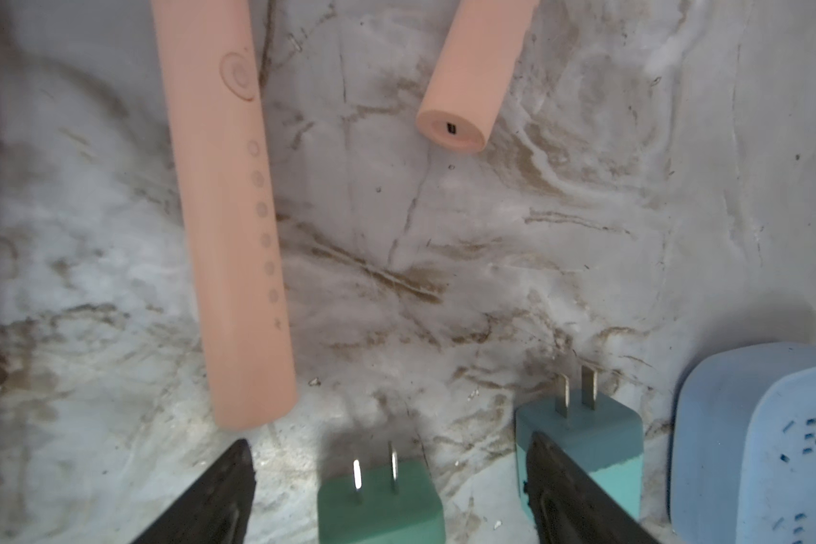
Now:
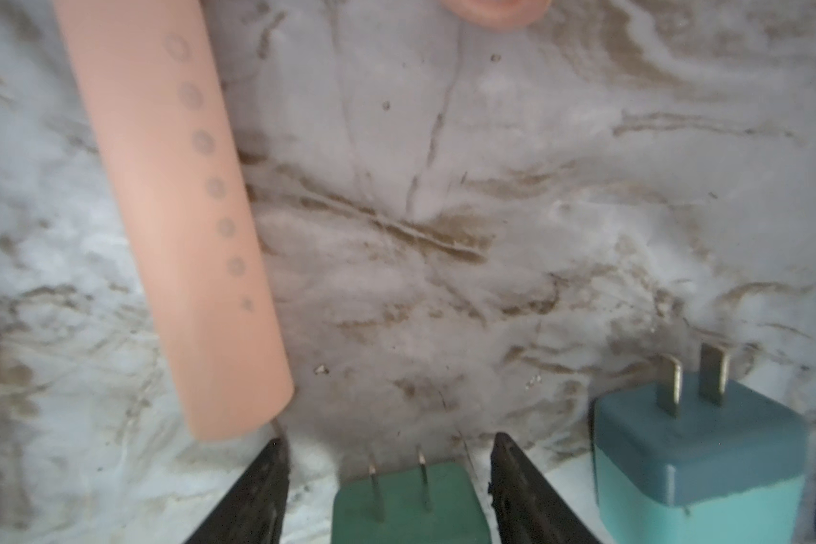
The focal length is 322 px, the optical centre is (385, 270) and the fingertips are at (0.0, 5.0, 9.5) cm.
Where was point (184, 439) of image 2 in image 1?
[189, 443]
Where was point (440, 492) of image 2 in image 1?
[405, 481]
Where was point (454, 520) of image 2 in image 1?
[417, 500]
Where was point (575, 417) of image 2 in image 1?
[503, 423]
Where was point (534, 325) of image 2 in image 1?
[474, 351]
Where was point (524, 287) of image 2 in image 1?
[467, 322]
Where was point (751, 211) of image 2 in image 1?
[609, 278]
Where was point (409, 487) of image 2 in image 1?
[381, 477]
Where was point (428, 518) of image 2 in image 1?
[396, 499]
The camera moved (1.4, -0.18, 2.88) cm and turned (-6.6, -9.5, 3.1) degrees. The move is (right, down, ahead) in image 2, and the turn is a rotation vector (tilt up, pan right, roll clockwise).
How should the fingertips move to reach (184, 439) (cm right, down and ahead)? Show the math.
Match in image 1: (189, 443)
Lens distortion: small
With the camera's turn undone = (189, 443) rotated by (6.6, 9.5, -3.1) degrees = (271, 394)
Disparity in x = 271 - 184 = 87 px
Pixels from centre = 271 - 385 = -114 px
Depth = (focal length * move right - pixels from centre * move ahead) / disparity = (322 * 1.4 - (-114) * 2.88) / 87 = (450.8 - (-328.32)) / 87 = 779.12 / 87 = 9.0 cm
Right of the camera ~ -5.6 cm
Down from the camera ~ 4.4 cm
Offset = (right, down, depth) - fingertips = (-5.6, 4.4, 9.0) - (0.0, 5.0, 9.5) = (-5.6, -0.6, -0.5) cm
Between the fingers? no
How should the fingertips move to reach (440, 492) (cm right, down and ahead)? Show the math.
Match in image 1: (405, 481)
Lens distortion: small
With the camera's turn undone = (405, 481) rotated by (6.6, 9.5, -3.1) degrees = (467, 433)
Disparity in y = 433 - 492 = -59 px
Pixels from centre = 433 - 270 = 163 px
Depth = (focal length * move down - pixels from centre * move ahead) / disparity = (322 * (-0.18) - 163 * 2.88) / (-59) = (-57.96 - 469.44) / (-59) = -527.4 / (-59) = 8.9 cm
Right of the camera ~ 1.5 cm
Down from the camera ~ 5.7 cm
Offset = (right, down, depth) - fingertips = (1.5, 5.7, 8.9) - (0.0, 5.0, 9.5) = (1.5, 0.7, -0.6) cm
Between the fingers? yes
